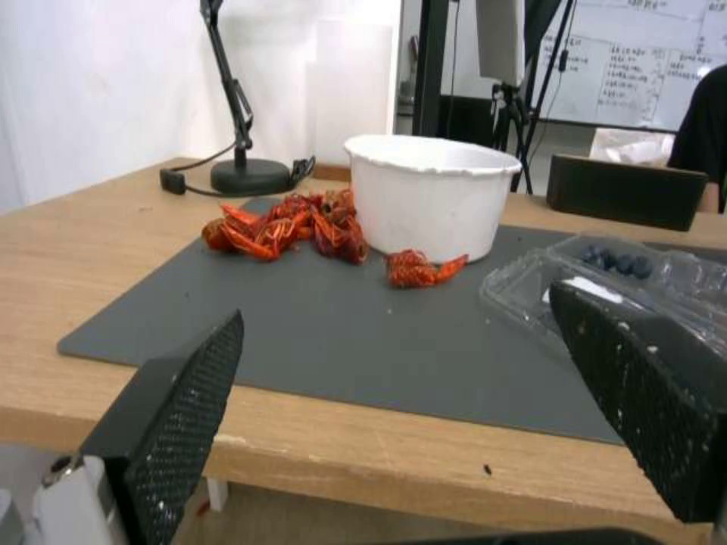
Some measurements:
Depth of point (388, 344) from the viewer in centimeters?
30.4

Could you check which is nearer to the camera, point (75, 513) or point (667, 39)?
point (75, 513)

Next: point (110, 236) or point (687, 367), which is closer to the camera?
point (687, 367)

How far into the scene is point (180, 363), counting from the camera in centimeters?
8.8

Compute the norm of the vector from point (180, 363) to point (667, 39). In centimeters, please.
300.2

What distance is point (219, 407) from the camera at in centimeters?
10.3

